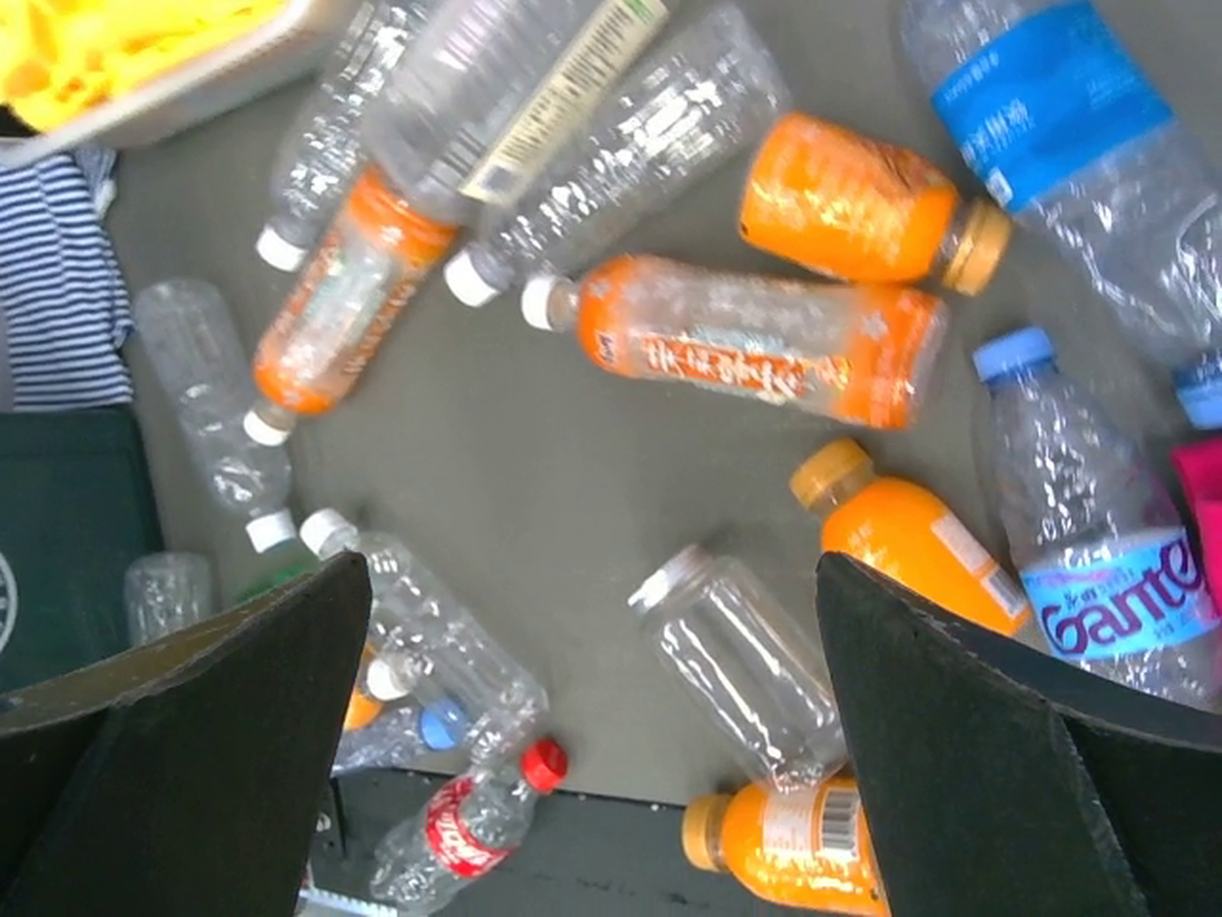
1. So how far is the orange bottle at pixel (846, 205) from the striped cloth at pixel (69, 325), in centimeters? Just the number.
68.4
